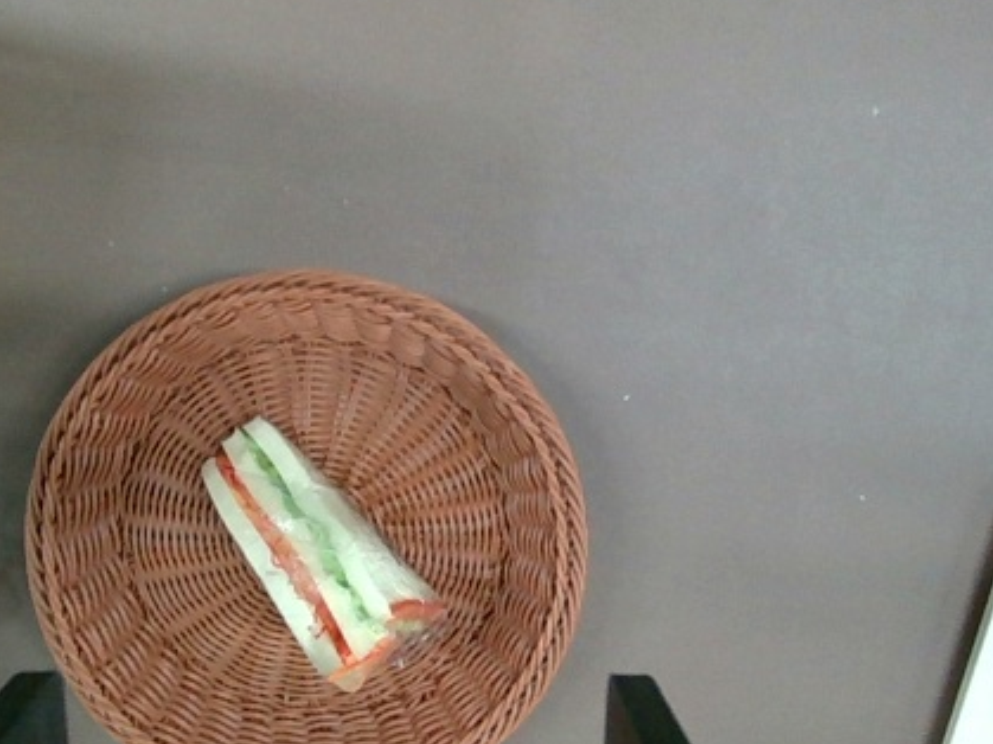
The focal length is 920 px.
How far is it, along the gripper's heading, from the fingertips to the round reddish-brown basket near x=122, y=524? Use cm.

34.9

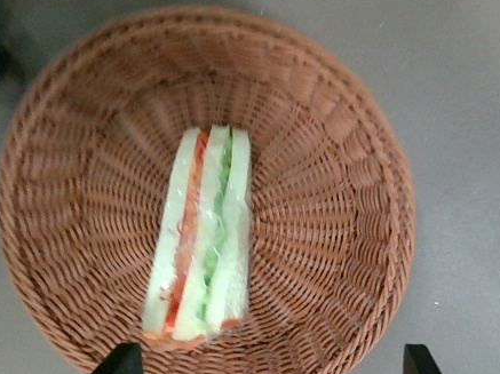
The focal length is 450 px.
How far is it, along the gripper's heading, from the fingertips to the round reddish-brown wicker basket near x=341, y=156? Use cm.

18.3

